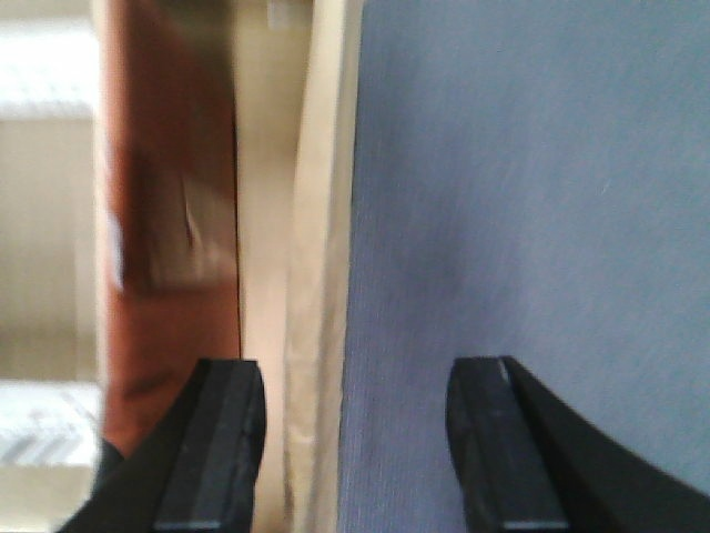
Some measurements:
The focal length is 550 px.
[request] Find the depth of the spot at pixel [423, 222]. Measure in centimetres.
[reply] approximately 29.5 centimetres
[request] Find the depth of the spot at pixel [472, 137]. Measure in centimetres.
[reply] approximately 31.0 centimetres
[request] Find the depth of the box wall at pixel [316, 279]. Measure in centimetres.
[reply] approximately 12.9 centimetres
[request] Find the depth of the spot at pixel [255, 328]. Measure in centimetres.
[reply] approximately 27.3 centimetres
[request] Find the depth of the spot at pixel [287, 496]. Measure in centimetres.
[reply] approximately 14.6 centimetres
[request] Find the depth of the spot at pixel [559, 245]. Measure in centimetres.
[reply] approximately 28.8 centimetres
